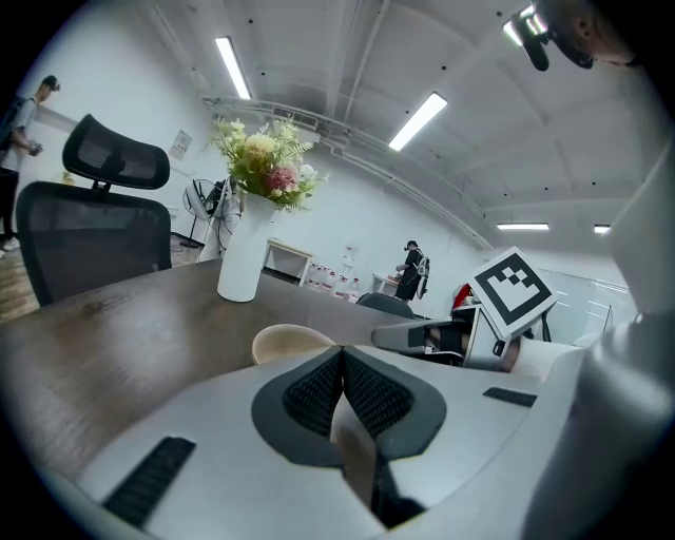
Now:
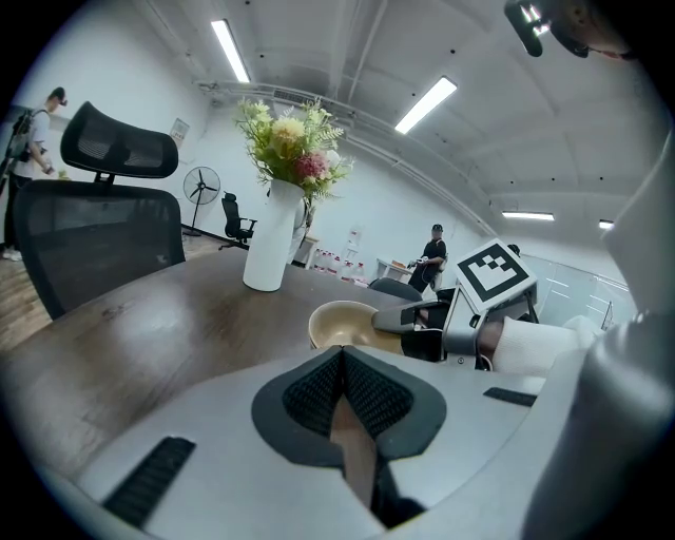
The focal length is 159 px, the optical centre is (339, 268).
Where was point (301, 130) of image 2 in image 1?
[271, 145]
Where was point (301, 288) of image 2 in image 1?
[277, 300]
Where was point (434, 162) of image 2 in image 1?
[427, 178]
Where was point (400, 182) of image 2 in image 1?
[394, 199]
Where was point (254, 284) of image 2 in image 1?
[227, 294]
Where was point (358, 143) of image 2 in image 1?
[353, 161]
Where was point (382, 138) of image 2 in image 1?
[376, 155]
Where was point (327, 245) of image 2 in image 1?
[322, 260]
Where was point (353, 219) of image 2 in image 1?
[349, 235]
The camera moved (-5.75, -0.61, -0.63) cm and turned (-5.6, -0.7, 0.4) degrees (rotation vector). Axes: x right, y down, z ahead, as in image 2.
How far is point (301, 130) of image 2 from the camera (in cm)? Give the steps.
Same point in image 1: (271, 145)
Lens distortion: too large to triangulate
Depth by eye ~ 22.2 cm
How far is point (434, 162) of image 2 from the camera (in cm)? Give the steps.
Same point in image 1: (427, 178)
Lens distortion: too large to triangulate
Depth by eye ~ 293.7 cm
